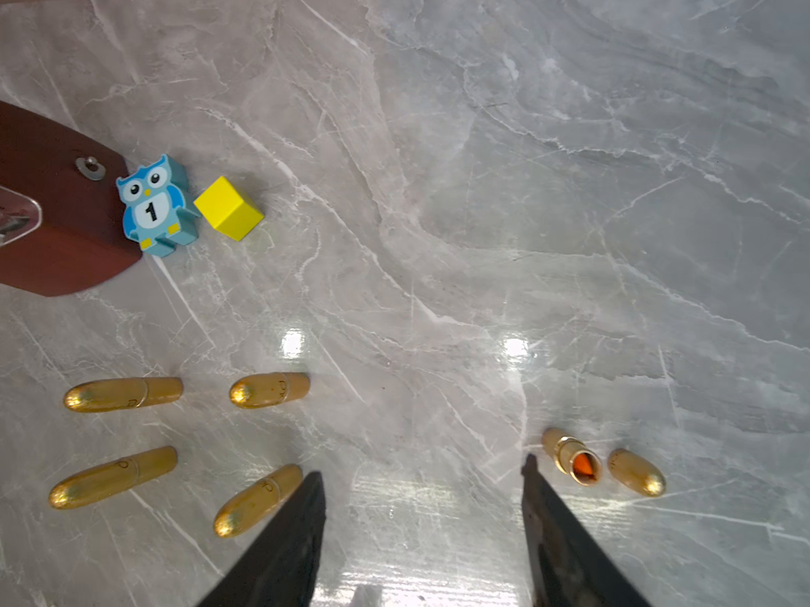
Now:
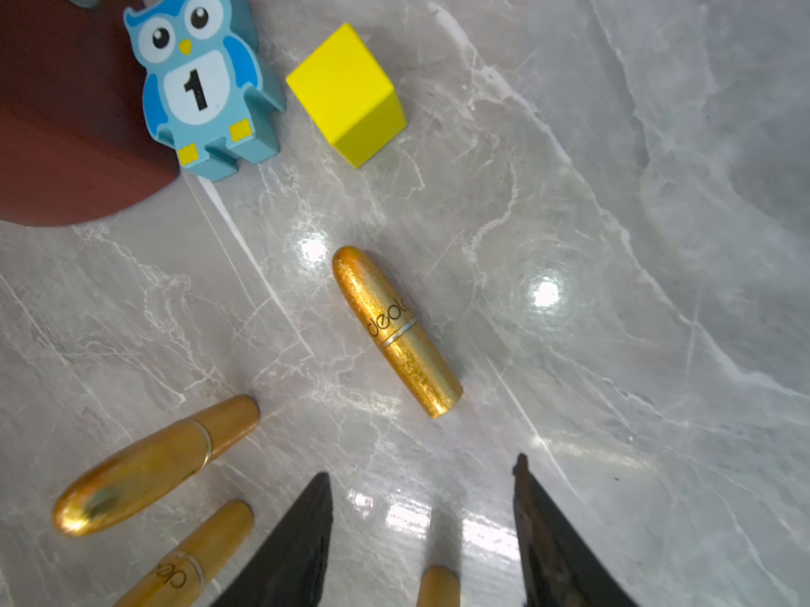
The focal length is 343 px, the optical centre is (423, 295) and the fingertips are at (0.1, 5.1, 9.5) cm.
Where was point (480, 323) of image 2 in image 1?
[306, 313]
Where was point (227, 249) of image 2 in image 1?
[167, 293]
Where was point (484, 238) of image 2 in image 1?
[306, 267]
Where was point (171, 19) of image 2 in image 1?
[140, 180]
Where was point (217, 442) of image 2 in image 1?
[152, 393]
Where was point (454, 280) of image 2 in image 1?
[291, 291]
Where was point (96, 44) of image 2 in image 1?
[101, 195]
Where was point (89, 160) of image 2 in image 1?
[91, 251]
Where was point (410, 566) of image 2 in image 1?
[273, 468]
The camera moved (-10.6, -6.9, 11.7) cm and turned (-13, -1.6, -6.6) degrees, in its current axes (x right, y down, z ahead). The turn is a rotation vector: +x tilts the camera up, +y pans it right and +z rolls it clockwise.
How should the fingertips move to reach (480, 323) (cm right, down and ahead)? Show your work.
In image 1: (306, 313)
Lens distortion: small
With the camera's turn undone = (306, 313) rotated by (13, 1.6, 6.6) degrees = (318, 222)
Shift in x = 318 - 480 = -162 px
Pixels from centre = 318 - 423 = -105 px
Depth = (focal length * move right - pixels from centre * move ahead) / shift = (343 * (-10.6) - (-105) * 11.7) / (-162) = (-3635.8 - (-1228.5)) / (-162) = -2407.3 / (-162) = 14.9 cm
Right of the camera = (x - centre x) * depth / focal length = (480 - 423) * 14.9 / 343 = 2.5 cm
Down from the camera = (y - centre y) * depth / focal length = (323 - 295) * 14.9 / 343 = 1.2 cm
From the fingertips = (right, down, depth) - fingertips = (2.5, 1.2, 14.9) - (0.1, 5.1, 9.5) = (2.4, -3.9, 5.4) cm
Is that point where the fingertips would close? no
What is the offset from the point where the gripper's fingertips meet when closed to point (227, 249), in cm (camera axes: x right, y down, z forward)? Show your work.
In image 1: (167, 293)
Lens distortion: small
With the camera's turn undone = (167, 293) rotated by (13, 1.6, 6.6) degrees = (179, 185)
Shift in y = 185 - 249 = -64 px
Pixels from centre = 185 - 295 = -110 px
Depth = (focal length * move down - pixels from centre * move ahead) / shift = (343 * (-6.9) - (-110) * 11.7) / (-64) = (-2366.7 - (-1287)) / (-64) = -1079.7 / (-64) = 16.9 cm
Right of the camera ~ -9.7 cm
Down from the camera ~ -2.1 cm
From the fingertips = (right, down, depth) - fingertips = (-9.7, -2.1, 16.9) - (0.1, 5.1, 9.5) = (-9.8, -7.2, 7.4) cm
Is that point where the fingertips would close? no
